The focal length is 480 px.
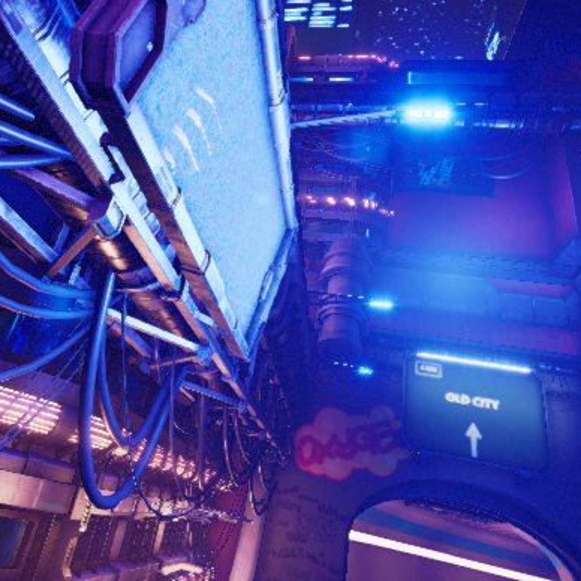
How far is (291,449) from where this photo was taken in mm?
31280

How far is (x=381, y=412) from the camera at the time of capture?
3195 centimetres

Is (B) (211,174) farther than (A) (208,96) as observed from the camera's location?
Yes

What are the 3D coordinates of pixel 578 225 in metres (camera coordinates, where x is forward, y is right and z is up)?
(42.70, 23.05, 5.78)

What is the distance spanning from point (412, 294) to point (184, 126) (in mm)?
33317

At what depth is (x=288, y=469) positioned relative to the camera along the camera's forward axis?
30.9 m

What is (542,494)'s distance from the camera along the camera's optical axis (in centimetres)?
3004

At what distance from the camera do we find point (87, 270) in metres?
7.99

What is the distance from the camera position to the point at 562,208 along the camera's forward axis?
45713mm

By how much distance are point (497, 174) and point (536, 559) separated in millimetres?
42892

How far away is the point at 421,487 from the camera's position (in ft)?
107

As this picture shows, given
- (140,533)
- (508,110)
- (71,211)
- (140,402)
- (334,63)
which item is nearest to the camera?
(71,211)

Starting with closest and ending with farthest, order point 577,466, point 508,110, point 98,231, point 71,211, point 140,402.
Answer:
1. point 98,231
2. point 71,211
3. point 140,402
4. point 577,466
5. point 508,110

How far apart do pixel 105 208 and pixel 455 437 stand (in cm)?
2959

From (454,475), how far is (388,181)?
3196 cm

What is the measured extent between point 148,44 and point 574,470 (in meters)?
33.4

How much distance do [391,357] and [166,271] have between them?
91.2 feet

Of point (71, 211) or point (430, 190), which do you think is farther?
point (430, 190)

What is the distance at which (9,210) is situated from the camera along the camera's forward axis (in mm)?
5745

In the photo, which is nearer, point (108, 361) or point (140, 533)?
point (108, 361)

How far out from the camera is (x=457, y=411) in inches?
1229

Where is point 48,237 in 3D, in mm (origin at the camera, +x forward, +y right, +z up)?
(7221, -3917, 862)

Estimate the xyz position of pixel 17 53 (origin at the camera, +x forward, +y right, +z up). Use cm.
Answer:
(306, -200, 174)
